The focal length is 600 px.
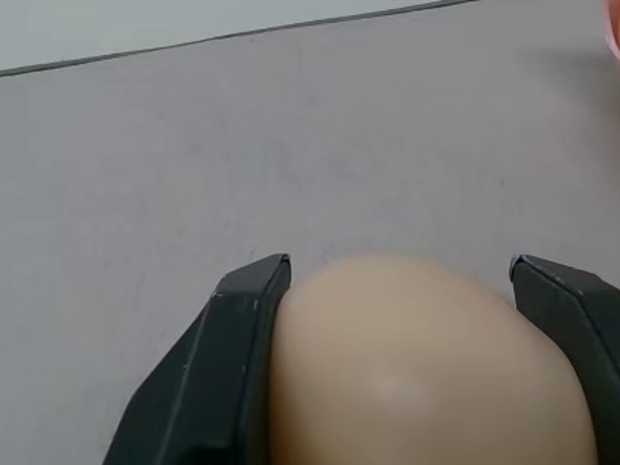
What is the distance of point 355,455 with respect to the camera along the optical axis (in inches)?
2.60

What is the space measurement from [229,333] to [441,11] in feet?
0.492

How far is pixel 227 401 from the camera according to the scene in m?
0.064

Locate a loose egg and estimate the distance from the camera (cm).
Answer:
(428,420), 6.5 cm

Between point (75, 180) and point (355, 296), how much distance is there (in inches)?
3.62

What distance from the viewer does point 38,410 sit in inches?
4.04

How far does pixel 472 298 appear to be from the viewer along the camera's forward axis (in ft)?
0.251

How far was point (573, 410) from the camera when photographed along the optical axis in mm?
67

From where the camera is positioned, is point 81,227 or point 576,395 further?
point 81,227

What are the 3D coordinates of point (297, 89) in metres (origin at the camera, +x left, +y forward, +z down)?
(0.003, 0.164, -0.039)

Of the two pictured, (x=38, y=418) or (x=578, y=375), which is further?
(x=38, y=418)

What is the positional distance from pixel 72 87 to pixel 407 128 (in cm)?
9.2

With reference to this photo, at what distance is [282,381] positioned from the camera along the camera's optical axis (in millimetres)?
73

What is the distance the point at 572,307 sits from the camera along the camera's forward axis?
3.05 inches

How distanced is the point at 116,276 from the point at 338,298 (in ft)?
0.204

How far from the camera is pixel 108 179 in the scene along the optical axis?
0.143 m

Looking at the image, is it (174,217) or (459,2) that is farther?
(459,2)

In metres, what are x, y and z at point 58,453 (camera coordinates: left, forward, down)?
(0.040, 0.097, 0.035)
